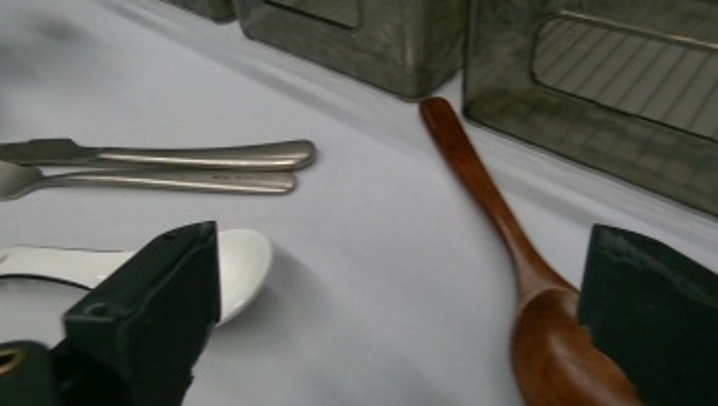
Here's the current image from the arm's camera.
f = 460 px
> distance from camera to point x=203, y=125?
around 24.2cm
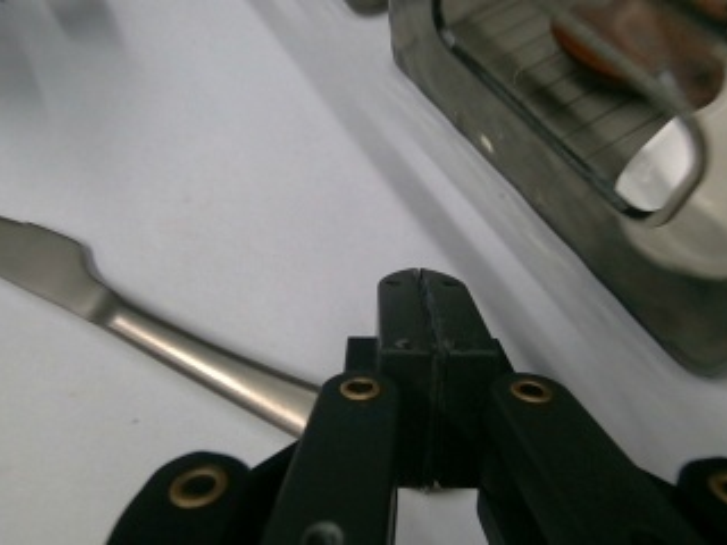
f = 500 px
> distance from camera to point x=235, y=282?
around 15.1cm
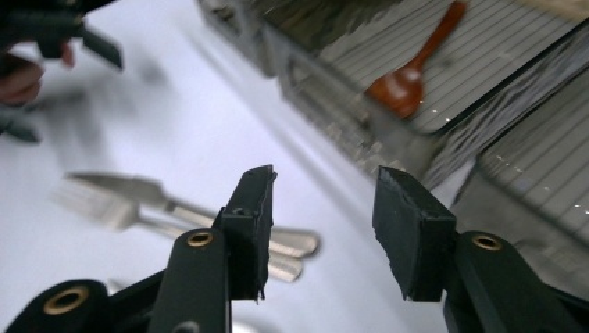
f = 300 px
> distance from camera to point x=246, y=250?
around 7.1cm
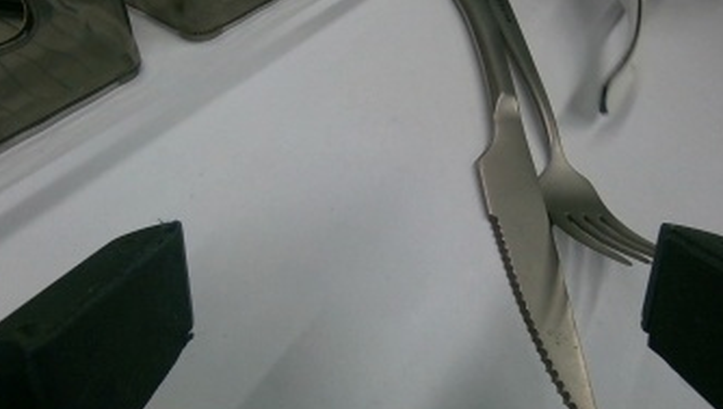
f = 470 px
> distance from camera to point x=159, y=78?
around 18.9cm
